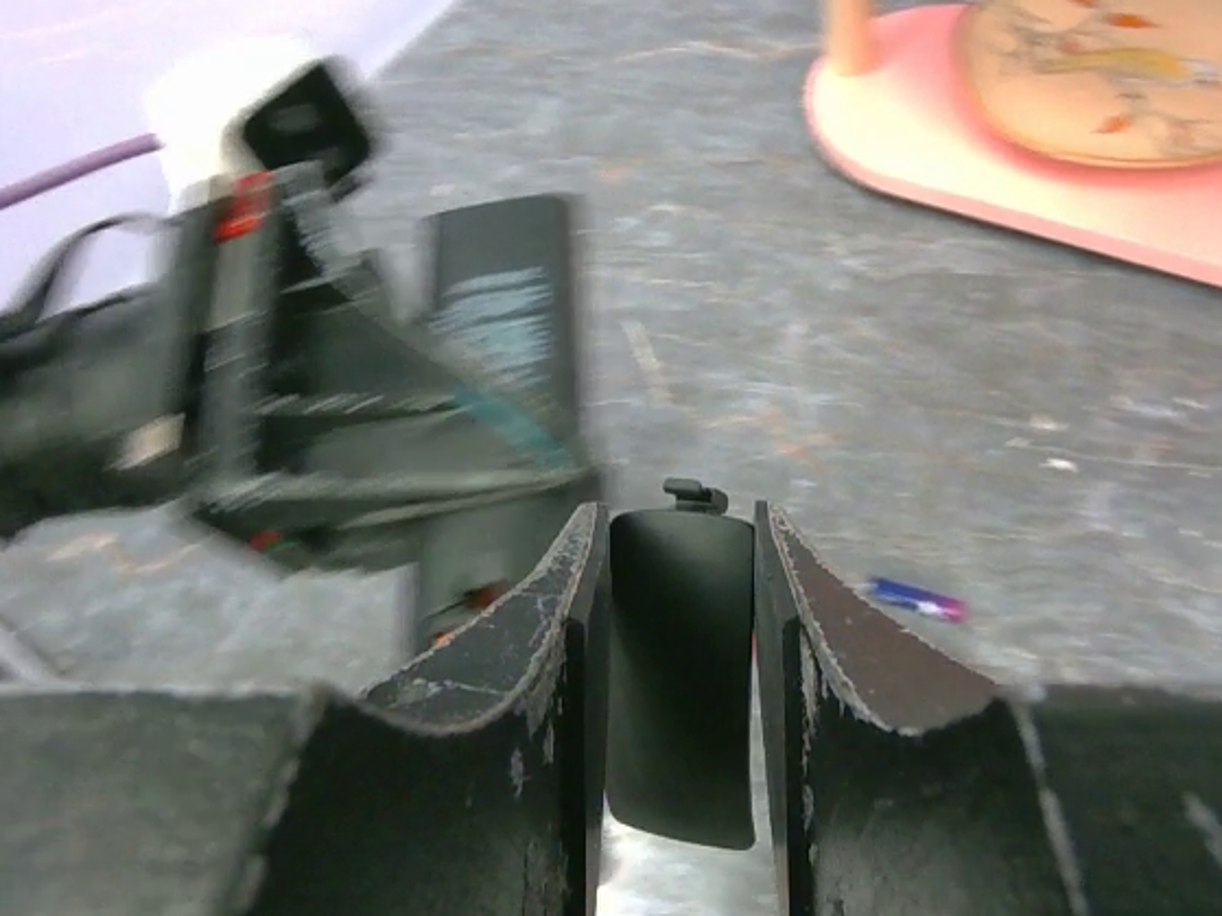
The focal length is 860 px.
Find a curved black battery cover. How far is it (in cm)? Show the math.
Location: (683, 562)
Edges: (679, 501), (679, 838)
Apparent size = 838 - 501 = 337 px
Physical size: about 5.7 cm
Depth = focal length * physical size / apparent size = 860 * 5.7 / 337 = 14.5 cm
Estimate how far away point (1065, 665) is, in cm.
37.5
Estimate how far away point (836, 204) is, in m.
0.54
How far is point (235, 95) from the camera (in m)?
0.24
